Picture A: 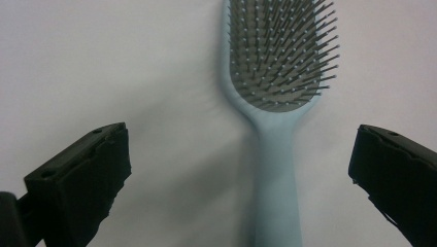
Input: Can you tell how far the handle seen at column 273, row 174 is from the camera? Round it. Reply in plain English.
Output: The depth of the handle seen at column 273, row 174 is 14 cm.
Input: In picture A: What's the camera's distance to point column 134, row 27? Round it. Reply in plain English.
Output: The z-distance from the camera to point column 134, row 27 is 18 cm.
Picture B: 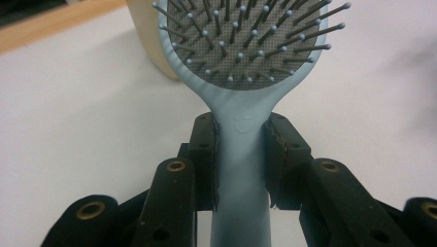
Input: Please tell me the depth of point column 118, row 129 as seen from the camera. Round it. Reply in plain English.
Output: Along the camera's viewing axis, point column 118, row 129 is 24 cm out.
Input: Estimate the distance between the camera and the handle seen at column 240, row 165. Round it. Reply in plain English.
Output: The z-distance from the camera to the handle seen at column 240, row 165 is 9 cm.
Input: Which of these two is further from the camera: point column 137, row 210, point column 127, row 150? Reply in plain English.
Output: When point column 137, row 210 and point column 127, row 150 are compared by camera distance, the farther is point column 127, row 150.
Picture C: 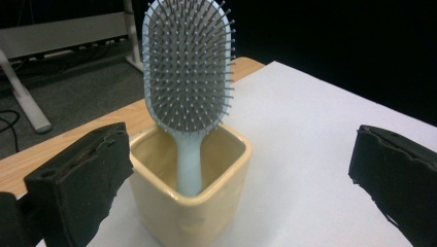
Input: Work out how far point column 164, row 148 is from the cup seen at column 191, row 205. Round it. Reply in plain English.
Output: The estimated distance from the cup seen at column 191, row 205 to point column 164, row 148 is 8 cm.
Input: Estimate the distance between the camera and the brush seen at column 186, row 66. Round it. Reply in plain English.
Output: The camera is separated from the brush seen at column 186, row 66 by 17 cm.
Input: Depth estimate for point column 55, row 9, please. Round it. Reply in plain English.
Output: Point column 55, row 9 sits 130 cm from the camera.
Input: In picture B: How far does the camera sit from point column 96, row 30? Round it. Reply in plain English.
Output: The distance between the lens and point column 96, row 30 is 32 cm.
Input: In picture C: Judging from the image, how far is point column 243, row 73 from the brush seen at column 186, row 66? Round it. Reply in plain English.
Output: The distance from point column 243, row 73 to the brush seen at column 186, row 66 is 40 cm.
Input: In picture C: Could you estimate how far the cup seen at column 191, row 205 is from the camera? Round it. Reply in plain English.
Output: The cup seen at column 191, row 205 has a depth from the camera of 14 cm.
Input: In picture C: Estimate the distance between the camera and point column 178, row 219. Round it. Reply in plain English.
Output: The distance from the camera to point column 178, row 219 is 16 cm.
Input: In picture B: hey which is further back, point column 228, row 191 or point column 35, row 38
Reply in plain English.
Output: Ranking point column 228, row 191 and point column 35, row 38 by depth, the farther comes out as point column 35, row 38.
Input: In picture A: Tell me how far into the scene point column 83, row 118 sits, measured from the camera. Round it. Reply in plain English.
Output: From the look of it, point column 83, row 118 is 16 cm from the camera.
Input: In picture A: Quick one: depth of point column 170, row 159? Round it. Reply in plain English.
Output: The distance from the camera to point column 170, row 159 is 16 cm.
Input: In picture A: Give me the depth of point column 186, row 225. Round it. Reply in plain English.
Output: The camera is separated from point column 186, row 225 by 15 cm.
